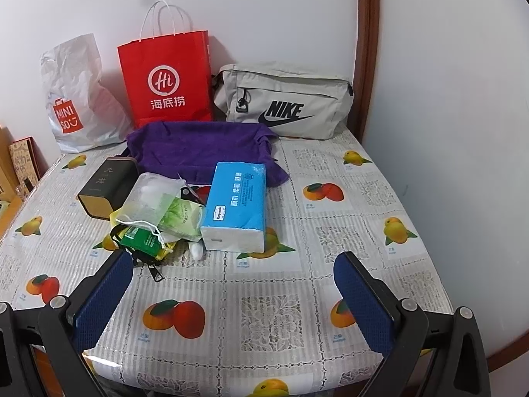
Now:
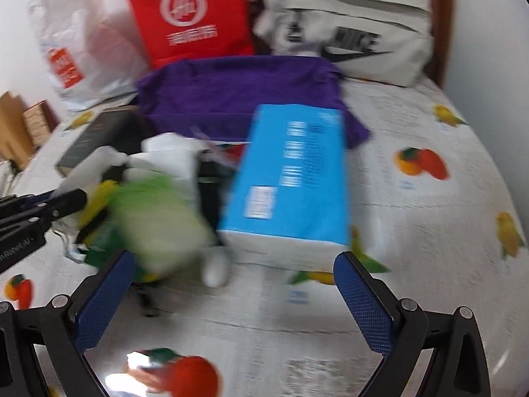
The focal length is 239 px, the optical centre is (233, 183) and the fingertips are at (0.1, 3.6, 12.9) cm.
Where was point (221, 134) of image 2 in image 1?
[193, 180]
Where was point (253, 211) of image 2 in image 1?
[216, 217]
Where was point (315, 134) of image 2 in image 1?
[248, 179]
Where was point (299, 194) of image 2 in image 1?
[238, 209]
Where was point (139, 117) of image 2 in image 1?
[136, 166]
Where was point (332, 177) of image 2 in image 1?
[256, 201]
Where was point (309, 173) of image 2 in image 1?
[243, 199]
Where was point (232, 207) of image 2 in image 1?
[205, 216]
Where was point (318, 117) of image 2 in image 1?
[251, 170]
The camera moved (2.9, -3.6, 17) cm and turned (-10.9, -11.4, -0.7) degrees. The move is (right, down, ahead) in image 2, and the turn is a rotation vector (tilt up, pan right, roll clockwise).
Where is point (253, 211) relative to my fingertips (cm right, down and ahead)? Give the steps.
Same point in image 1: (216, 217)
Lens distortion: small
Corrected for the turn = (216, 217) rotated by (10.9, 11.4, 0.7) degrees = (264, 171)
Parallax in y = 171 - 211 = -40 px
Pixels from centre = 171 - 183 = -12 px
Depth = (focal length * move down - pixels from centre * move ahead) / parallax = (239 * (-3.6) - (-12) * 17) / (-40) = (-860.4 - (-204)) / (-40) = -656.4 / (-40) = 16.4 cm
Right of the camera = (x - centre x) * depth / focal length = (253 - 233) * 16.4 / 239 = 1.4 cm
Down from the camera = (y - centre y) * depth / focal length = (211 - 183) * 16.4 / 239 = 1.9 cm
Offset = (right, down, depth) - fingertips = (1.4, 1.9, 16.4) - (0.1, 3.6, 12.9) = (1.3, -1.7, 3.5) cm
Is that point where the fingertips would close? no
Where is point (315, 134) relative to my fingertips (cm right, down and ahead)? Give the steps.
Same point in image 1: (248, 179)
Lens distortion: too large to triangulate
Estimated depth ≈ 19.9 cm
Right of the camera ≈ 7.3 cm
Down from the camera ≈ -4.3 cm
Offset = (right, down, depth) - fingertips = (7.3, -4.3, 19.9) - (0.1, 3.6, 12.9) = (7.2, -7.9, 7.0) cm
Is that point where the fingertips would close? no
